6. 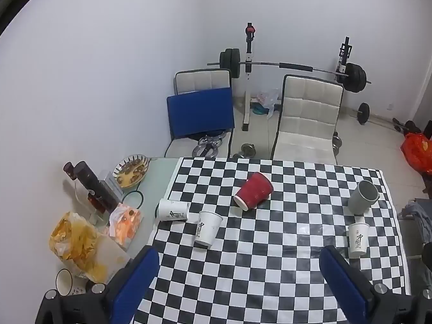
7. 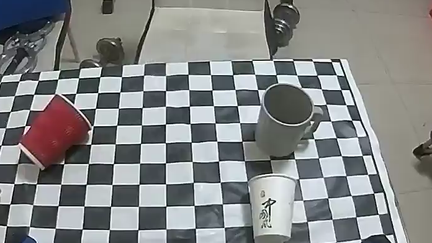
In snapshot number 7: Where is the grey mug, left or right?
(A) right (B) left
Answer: (A)
